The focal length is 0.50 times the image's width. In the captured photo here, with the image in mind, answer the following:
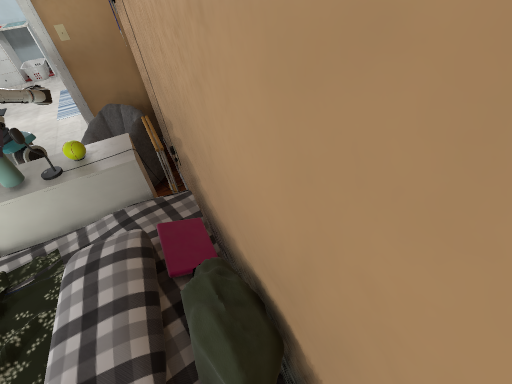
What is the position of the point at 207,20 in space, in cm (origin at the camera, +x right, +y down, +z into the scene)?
(-7.2, -25.5, 39.2)

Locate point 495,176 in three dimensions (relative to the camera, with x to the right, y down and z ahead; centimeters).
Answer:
(11.4, -0.7, 12.5)

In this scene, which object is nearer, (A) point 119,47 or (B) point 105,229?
(B) point 105,229

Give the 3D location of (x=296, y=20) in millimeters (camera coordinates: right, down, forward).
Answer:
(33, -138, 212)

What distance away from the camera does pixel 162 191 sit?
250.2cm

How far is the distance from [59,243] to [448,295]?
5.024ft

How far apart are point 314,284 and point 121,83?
2.851 meters

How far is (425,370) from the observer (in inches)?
9.01

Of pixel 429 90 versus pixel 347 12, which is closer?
pixel 429 90

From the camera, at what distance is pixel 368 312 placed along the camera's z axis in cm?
28.1

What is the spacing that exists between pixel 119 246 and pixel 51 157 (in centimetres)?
78.7

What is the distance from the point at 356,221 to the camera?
0.240 m

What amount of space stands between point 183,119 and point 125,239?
0.513 meters

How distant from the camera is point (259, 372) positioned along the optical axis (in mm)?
599

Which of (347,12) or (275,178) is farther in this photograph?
(275,178)

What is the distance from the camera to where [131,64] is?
8.252ft

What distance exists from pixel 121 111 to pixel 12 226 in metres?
1.578

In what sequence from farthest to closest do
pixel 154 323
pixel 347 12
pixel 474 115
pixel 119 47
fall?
pixel 119 47 → pixel 154 323 → pixel 347 12 → pixel 474 115

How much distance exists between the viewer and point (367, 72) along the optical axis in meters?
0.169

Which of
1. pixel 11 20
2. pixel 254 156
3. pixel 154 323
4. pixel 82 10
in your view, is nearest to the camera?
pixel 254 156

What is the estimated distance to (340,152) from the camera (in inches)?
8.81

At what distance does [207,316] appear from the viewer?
0.721 m

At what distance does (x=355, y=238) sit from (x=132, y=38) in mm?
2155
